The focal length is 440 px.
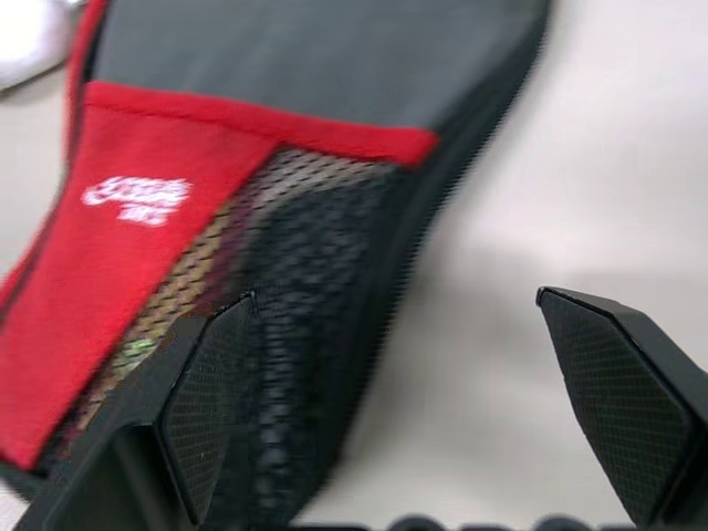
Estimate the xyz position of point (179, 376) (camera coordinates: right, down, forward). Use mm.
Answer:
(-25, 17, 65)

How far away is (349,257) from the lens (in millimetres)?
127

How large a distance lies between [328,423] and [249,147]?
0.09 metres

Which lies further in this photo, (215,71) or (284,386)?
(215,71)

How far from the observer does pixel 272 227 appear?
0.431 ft

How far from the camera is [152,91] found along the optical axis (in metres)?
0.16

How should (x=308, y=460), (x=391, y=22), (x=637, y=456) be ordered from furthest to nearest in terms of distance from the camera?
(x=391, y=22), (x=308, y=460), (x=637, y=456)

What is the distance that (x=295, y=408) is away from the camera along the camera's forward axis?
115 millimetres

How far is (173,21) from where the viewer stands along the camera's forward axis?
0.17 metres

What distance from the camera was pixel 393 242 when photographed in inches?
5.13

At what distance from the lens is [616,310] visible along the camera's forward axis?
0.08 m

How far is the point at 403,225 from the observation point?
0.13 meters

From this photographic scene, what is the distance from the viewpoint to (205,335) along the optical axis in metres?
0.07

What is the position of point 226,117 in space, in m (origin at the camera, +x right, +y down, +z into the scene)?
(-0.042, -0.050, 0.148)

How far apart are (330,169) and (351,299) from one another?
43mm

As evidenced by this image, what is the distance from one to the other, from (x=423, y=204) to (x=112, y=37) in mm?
144

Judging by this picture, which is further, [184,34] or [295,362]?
[184,34]

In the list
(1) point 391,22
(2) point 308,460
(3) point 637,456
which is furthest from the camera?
(1) point 391,22

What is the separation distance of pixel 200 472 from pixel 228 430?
0.01 m

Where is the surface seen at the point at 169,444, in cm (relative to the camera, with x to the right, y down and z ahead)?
(-2.5, 2.5, 6.1)

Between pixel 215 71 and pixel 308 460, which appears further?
pixel 215 71

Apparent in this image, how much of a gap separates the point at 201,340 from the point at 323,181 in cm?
7.6

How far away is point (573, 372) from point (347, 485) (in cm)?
6.5
